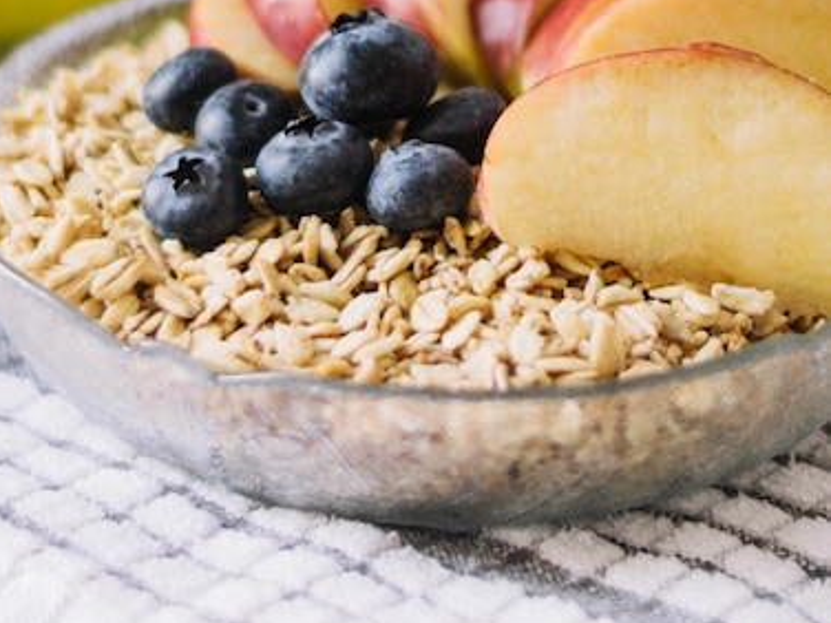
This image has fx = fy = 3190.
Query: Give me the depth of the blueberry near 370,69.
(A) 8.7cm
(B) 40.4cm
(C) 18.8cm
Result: B
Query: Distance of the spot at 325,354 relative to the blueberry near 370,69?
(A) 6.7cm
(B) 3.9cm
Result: B
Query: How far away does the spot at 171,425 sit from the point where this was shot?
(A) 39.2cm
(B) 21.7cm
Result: A
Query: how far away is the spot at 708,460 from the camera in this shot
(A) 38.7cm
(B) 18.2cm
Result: A
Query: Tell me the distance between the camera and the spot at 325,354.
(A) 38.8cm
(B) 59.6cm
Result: A
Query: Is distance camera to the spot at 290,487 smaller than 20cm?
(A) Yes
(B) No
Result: B
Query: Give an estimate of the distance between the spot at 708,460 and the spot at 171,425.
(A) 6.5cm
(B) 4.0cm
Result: A
